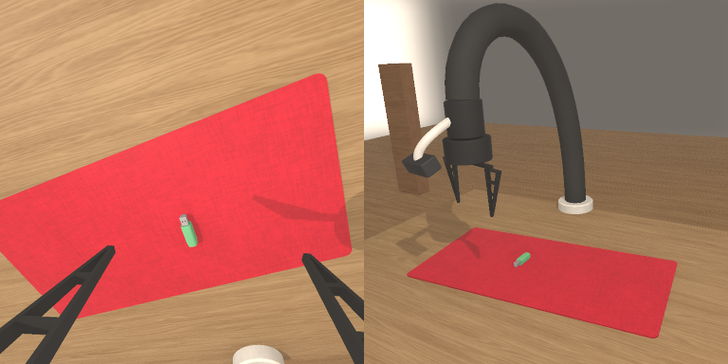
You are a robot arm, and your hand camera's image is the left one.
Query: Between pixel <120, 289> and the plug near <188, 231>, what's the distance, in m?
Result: 0.162 metres
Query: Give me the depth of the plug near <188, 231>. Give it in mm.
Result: 245 millimetres
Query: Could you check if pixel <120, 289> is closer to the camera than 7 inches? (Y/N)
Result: N
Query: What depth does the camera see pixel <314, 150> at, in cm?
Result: 19.5 centimetres
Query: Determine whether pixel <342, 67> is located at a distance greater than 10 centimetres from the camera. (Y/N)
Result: Y
